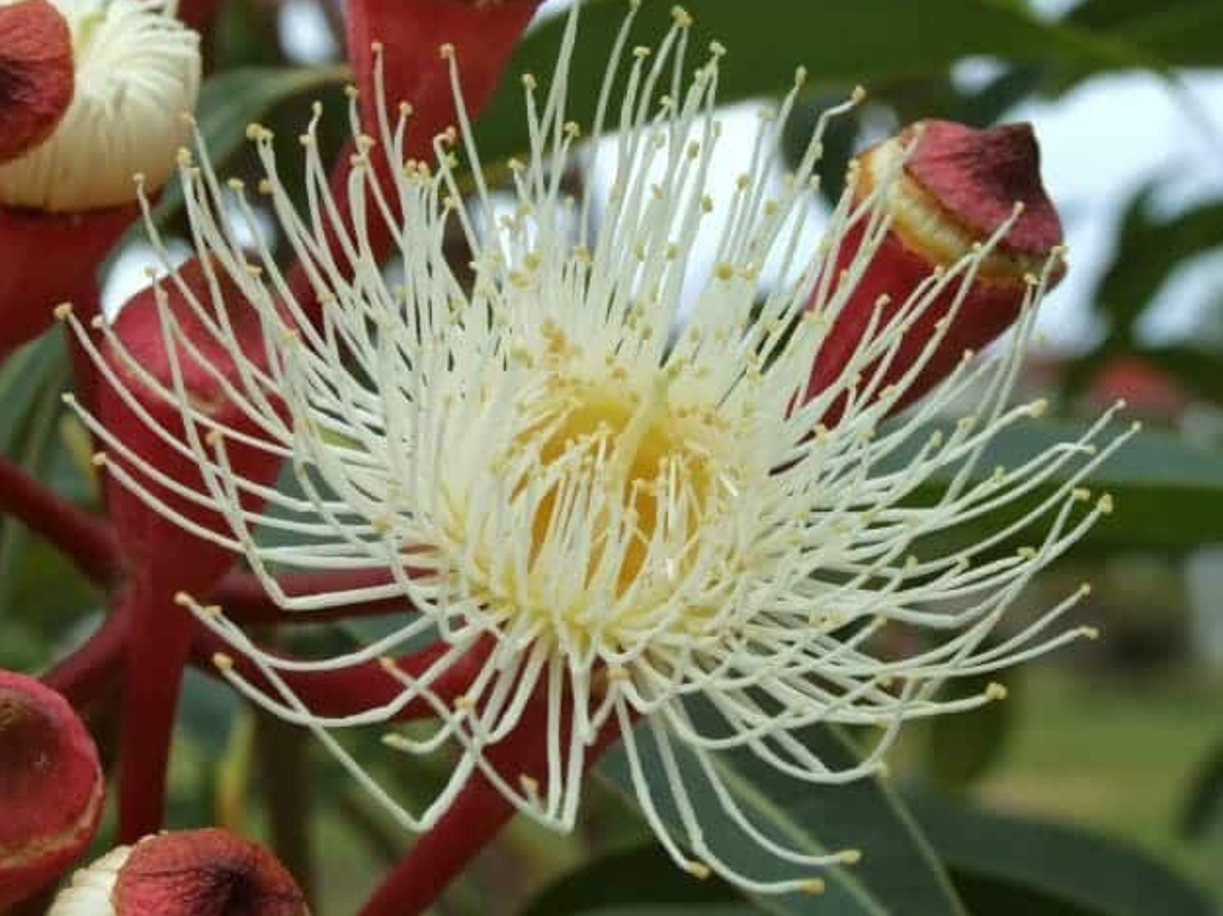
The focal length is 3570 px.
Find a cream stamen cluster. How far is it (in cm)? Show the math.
Location: (622, 461)
Opposite edges: (83, 329), (1083, 633)
Size in the image = √((1083 − 83)² + (633 − 329)²) = 1045 px
Actual size ≈ 5.0 cm
Depth = focal length × actual size ÷ size in the image = 3570 × 5.0 ÷ 1045 = 17.1 cm
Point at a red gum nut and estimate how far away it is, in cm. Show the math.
Location: (153, 452)
Opposite edges: (172, 584), (192, 260)
Size in the image = √((192 − 172)² + (584 − 260)²) = 325 px
Actual size ≈ 1.5 cm
Depth = focal length × actual size ÷ size in the image = 3570 × 1.5 ÷ 325 = 16.5 cm
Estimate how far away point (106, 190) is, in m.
0.173
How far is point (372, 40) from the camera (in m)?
0.174
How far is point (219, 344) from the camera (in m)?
0.165
